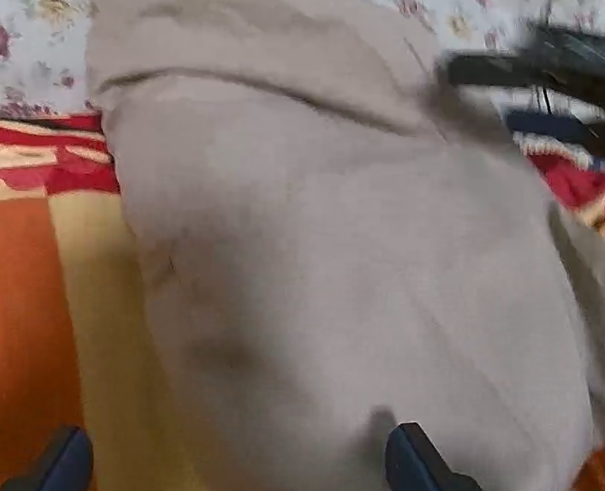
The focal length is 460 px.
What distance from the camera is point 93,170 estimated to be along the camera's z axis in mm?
238

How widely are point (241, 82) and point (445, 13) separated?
23.9cm

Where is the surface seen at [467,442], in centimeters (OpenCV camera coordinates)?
(5.1, 5.6, 12.0)

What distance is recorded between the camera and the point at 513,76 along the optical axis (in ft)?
0.627

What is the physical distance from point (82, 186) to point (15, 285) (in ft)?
0.238

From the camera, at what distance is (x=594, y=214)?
363mm

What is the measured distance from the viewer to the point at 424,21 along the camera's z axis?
13.32 inches

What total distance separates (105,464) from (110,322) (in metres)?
0.062

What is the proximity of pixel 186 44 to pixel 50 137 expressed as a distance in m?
0.102

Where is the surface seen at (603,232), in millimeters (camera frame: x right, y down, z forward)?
(277, -22, 355)

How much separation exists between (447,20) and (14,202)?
0.355 metres

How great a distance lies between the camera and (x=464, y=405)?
0.420ft

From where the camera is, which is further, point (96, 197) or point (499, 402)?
point (96, 197)

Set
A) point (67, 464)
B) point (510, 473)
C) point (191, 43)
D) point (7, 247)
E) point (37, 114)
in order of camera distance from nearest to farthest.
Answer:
1. point (67, 464)
2. point (510, 473)
3. point (7, 247)
4. point (191, 43)
5. point (37, 114)

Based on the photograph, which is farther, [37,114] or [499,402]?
[37,114]

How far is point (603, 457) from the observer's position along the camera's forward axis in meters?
0.221

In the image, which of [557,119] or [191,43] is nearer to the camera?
[191,43]

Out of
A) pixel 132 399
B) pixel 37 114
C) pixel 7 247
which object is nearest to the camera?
pixel 132 399

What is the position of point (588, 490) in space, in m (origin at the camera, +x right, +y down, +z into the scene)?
(0.181, 0.137, 0.208)

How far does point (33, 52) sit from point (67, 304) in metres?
0.162

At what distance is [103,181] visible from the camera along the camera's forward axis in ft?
0.768

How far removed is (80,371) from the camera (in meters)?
0.163

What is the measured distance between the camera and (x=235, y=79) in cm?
21.2
